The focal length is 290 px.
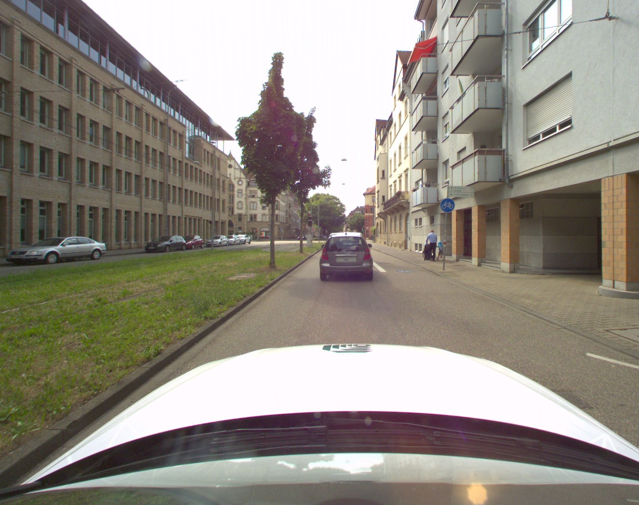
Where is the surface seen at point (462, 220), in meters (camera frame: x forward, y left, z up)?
(15.58, -7.97, 1.72)

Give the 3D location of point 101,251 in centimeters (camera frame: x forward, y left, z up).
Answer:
(1971, 1358, 14)

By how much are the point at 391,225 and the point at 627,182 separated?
3156 centimetres

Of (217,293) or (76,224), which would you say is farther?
(76,224)

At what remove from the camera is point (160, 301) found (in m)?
6.83

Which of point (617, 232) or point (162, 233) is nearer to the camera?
point (617, 232)

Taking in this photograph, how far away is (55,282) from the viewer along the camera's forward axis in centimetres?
877

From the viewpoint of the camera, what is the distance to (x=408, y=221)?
28068 mm

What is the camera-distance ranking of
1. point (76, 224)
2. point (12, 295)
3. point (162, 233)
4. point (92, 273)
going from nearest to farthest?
point (12, 295)
point (92, 273)
point (76, 224)
point (162, 233)

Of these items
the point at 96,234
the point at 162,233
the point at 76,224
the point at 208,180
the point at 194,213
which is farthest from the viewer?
the point at 208,180

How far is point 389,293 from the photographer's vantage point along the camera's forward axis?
7447 mm

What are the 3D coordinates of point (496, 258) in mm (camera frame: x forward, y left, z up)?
(13923, -8808, -268)

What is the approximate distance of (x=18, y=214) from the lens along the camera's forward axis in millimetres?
19327

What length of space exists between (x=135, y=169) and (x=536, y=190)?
32.5m

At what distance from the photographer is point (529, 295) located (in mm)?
6938

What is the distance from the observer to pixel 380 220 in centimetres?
4688

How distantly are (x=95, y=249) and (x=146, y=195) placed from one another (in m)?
13.8

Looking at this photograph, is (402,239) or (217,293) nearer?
(217,293)

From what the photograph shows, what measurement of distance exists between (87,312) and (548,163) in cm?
1198

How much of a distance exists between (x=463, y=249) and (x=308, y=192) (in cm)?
1168

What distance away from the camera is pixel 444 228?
18209 millimetres

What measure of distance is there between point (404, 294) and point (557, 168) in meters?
6.01

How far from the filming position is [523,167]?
9.53 metres
